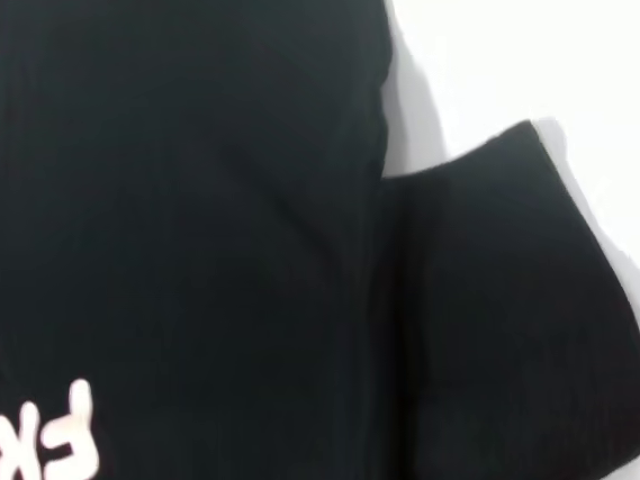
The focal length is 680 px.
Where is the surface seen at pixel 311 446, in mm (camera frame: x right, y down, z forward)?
(-3, 79, 263)

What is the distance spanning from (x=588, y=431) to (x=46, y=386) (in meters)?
0.261

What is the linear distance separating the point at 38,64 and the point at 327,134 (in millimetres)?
229

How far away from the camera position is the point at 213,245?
316mm

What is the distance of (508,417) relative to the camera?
0.228 meters

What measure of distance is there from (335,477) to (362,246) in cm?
8.7

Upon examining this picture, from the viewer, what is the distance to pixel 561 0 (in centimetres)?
25.8

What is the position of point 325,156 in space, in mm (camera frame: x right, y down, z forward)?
(2, -36, 293)

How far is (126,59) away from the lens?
383 millimetres

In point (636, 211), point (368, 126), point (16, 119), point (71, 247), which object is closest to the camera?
point (636, 211)

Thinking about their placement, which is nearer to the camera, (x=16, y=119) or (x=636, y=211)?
(x=636, y=211)

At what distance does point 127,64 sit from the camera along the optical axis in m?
0.381

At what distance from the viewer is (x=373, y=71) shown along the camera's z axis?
29.1cm

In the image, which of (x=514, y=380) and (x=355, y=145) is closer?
(x=514, y=380)

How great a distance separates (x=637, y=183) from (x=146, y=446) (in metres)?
0.227

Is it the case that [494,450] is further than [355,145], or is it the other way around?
[355,145]

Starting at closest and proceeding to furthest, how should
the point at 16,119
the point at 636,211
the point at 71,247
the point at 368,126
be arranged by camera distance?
the point at 636,211 → the point at 368,126 → the point at 71,247 → the point at 16,119

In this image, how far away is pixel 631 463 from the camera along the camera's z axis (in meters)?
0.206

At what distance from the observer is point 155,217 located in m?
0.340

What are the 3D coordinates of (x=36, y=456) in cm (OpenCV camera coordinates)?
(-13.9, 10.7, 34.1)

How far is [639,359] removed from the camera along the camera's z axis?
21.2 cm

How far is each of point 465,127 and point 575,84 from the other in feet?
0.139

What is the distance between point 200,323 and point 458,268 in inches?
4.80
